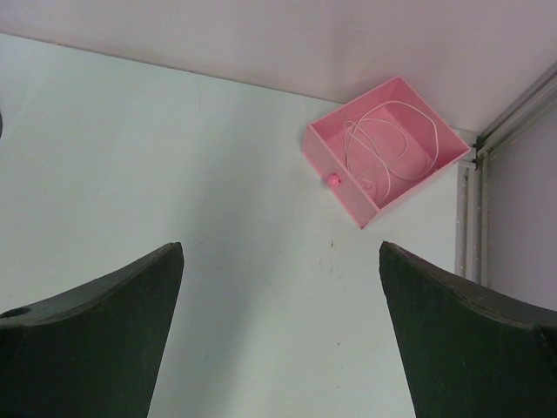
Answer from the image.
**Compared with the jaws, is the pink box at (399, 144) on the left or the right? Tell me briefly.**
The pink box? right.

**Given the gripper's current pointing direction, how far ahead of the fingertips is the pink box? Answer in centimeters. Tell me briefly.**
About 33.3 cm.

